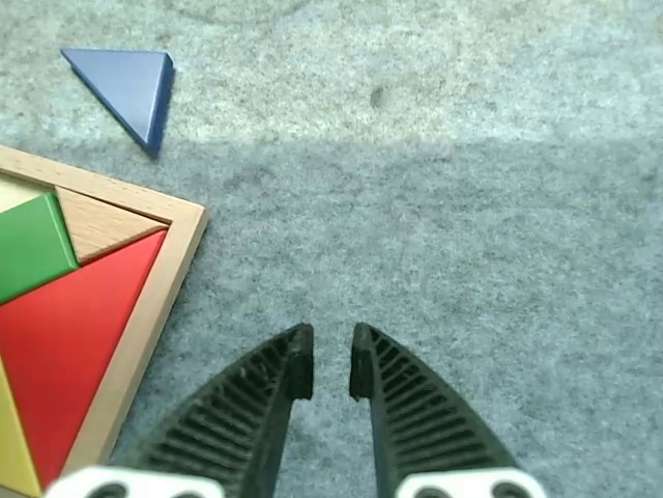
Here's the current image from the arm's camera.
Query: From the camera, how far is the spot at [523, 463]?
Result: 16.0 cm
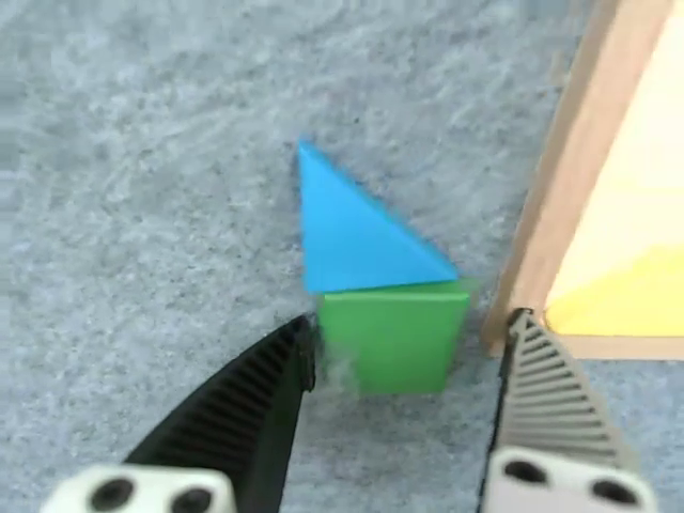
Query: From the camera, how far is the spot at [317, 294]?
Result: 11.6 cm
